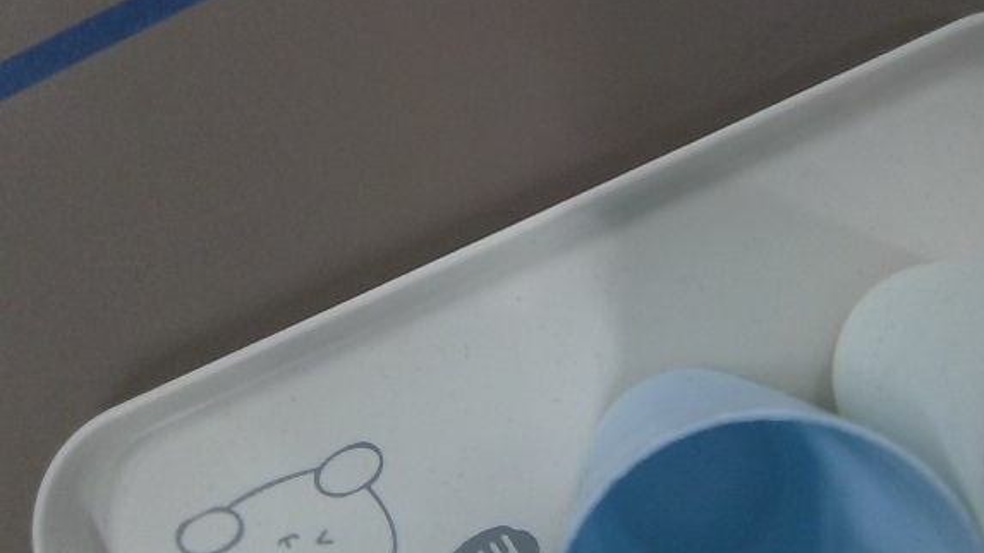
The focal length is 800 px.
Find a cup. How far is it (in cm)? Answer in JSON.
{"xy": [718, 474], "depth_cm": 21.2}
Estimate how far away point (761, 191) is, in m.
0.216
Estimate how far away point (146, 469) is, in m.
0.214
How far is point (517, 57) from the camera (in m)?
0.219
